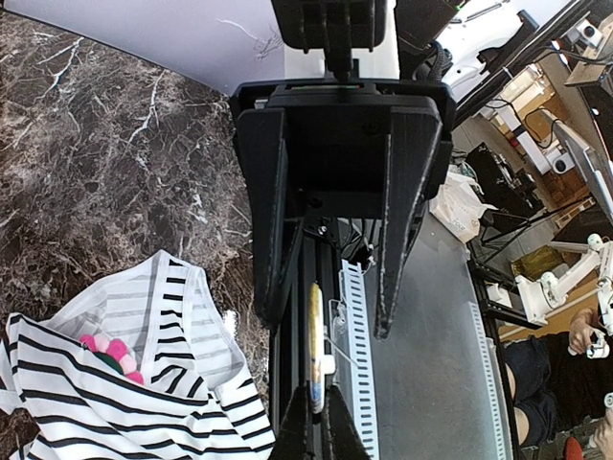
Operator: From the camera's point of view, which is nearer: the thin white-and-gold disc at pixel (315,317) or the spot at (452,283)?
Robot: The thin white-and-gold disc at pixel (315,317)
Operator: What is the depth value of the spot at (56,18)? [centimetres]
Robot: 42 cm
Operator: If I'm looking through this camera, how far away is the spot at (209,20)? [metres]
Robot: 0.48 m
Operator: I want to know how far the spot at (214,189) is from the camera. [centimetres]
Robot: 43 cm
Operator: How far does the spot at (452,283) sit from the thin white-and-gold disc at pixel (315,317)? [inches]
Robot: 26 in
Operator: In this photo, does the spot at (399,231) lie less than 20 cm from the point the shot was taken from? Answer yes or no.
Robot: Yes
